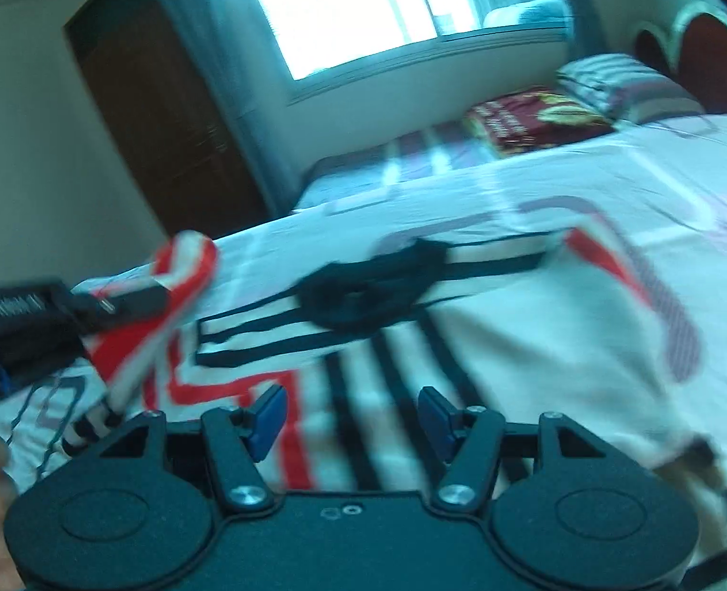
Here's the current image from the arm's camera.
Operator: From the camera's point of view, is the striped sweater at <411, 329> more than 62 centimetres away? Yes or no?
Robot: no
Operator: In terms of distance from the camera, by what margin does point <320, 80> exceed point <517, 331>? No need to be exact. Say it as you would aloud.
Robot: one hundred thirty-eight centimetres
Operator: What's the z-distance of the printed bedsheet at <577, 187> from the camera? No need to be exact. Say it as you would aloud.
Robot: thirty-five centimetres
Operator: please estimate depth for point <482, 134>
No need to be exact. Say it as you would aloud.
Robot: one hundred twenty-four centimetres
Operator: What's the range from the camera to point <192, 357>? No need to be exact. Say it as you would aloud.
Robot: thirty-three centimetres
